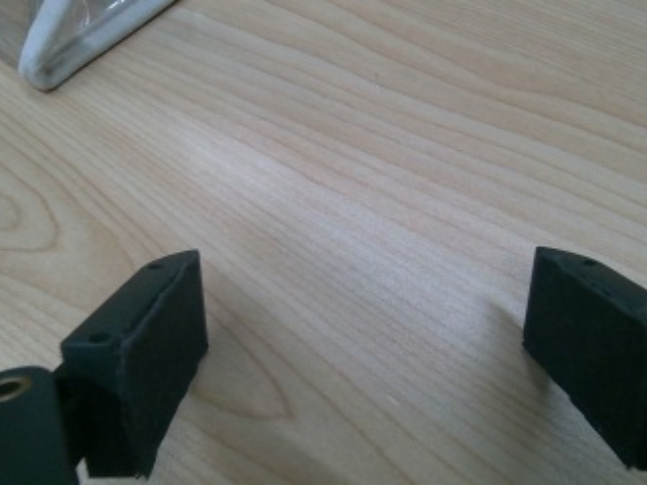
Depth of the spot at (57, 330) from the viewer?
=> 0.106 m
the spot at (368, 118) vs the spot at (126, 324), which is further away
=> the spot at (368, 118)
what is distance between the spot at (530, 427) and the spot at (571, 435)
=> 0.009 m
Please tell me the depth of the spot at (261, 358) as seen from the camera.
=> 0.103 m
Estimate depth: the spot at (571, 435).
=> 0.094 m
